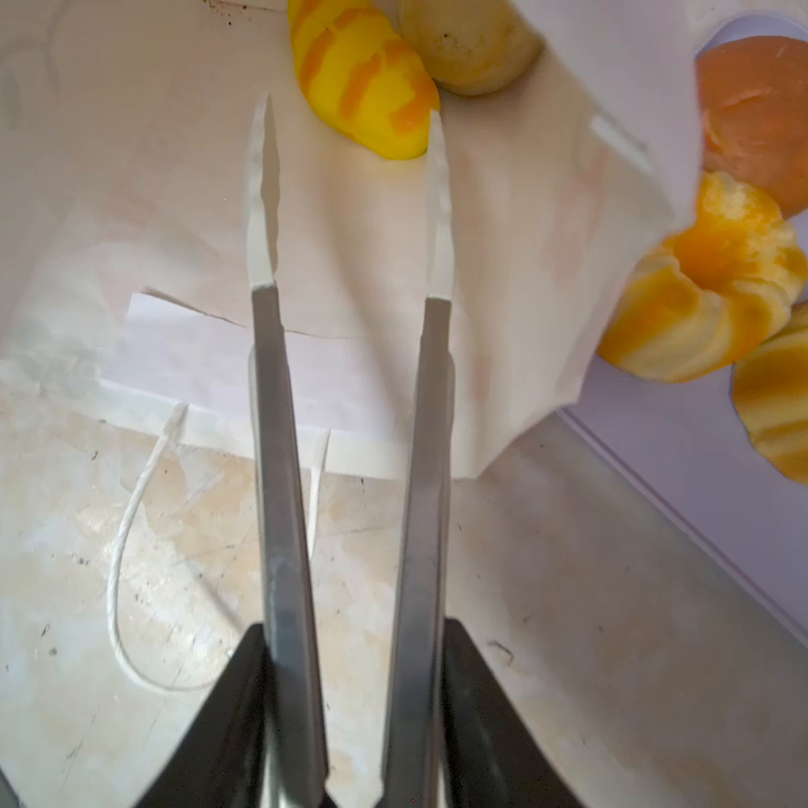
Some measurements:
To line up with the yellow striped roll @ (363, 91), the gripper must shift right.
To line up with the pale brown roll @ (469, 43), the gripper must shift right.
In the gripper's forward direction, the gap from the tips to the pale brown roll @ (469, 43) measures 22.7 centimeters.
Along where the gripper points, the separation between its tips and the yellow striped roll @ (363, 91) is 22.1 centimeters.
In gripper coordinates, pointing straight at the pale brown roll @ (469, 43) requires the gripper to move up.
